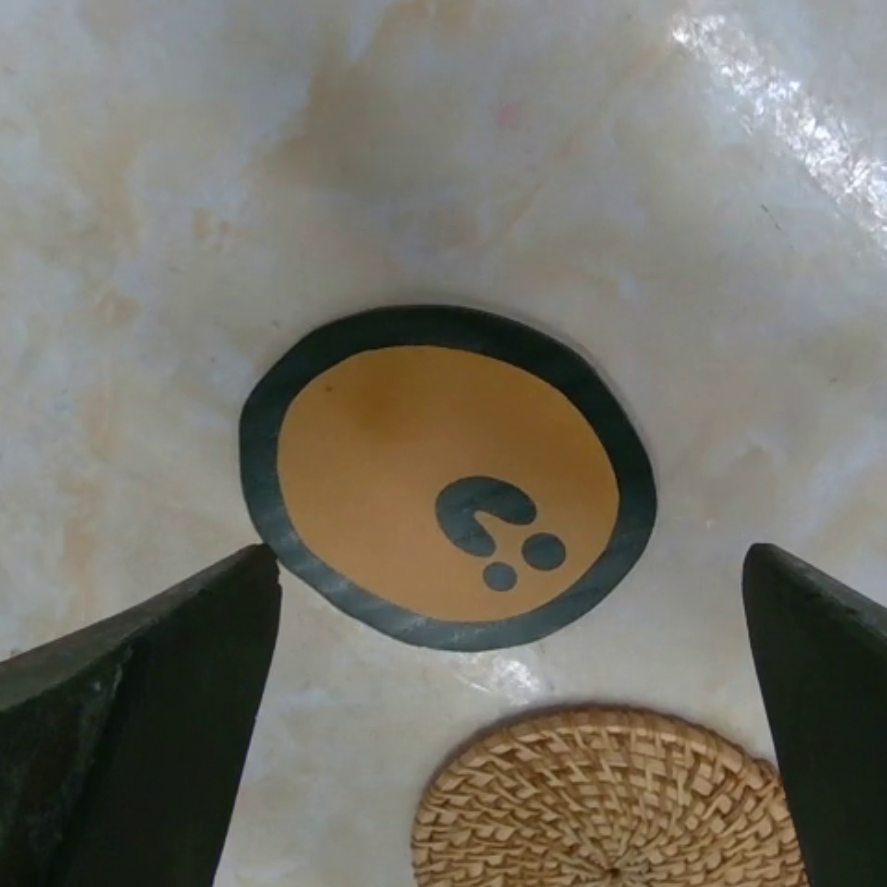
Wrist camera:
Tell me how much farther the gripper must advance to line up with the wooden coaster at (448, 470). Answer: Around 2.9 cm to go.
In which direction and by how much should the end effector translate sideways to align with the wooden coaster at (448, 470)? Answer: About 1.4 cm left, I think.
